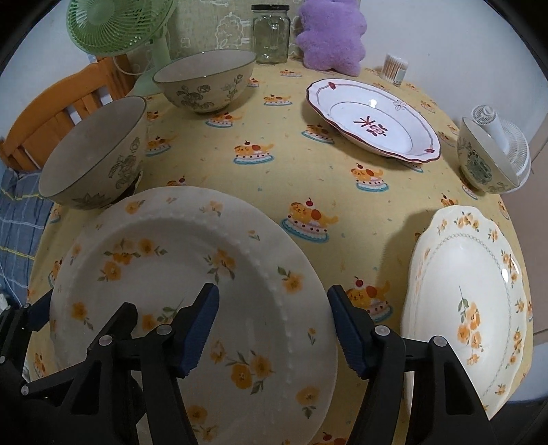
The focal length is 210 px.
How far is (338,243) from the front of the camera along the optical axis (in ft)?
0.503

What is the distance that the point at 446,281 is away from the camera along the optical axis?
12.9cm

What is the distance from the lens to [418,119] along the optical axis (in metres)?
0.208

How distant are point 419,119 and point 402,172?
0.110 metres

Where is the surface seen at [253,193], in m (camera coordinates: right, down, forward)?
(-0.015, -0.034, 0.171)

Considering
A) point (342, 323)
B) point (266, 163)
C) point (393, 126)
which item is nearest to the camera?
point (342, 323)

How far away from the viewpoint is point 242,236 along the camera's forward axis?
4.63 inches

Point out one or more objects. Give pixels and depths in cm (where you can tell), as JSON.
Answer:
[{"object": "large grey-green bowl", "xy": [92, 154]}, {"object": "green fan", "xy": [113, 27]}, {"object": "yellow-clothed table", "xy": [274, 164], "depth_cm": 18.7}, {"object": "small bowl", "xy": [480, 160]}, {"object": "cream scalloped plate", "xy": [465, 308]}]

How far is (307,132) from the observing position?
212 mm

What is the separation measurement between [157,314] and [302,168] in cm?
16.8

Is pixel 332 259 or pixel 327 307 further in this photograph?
pixel 332 259

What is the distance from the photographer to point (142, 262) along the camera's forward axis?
0.418 ft

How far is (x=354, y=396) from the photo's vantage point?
103 mm

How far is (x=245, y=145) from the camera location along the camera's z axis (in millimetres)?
198

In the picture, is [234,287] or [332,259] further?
[332,259]

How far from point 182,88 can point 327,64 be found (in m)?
0.302

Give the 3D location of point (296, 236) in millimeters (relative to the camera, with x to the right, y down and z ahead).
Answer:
(18, 1, 155)

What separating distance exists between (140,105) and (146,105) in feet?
0.046
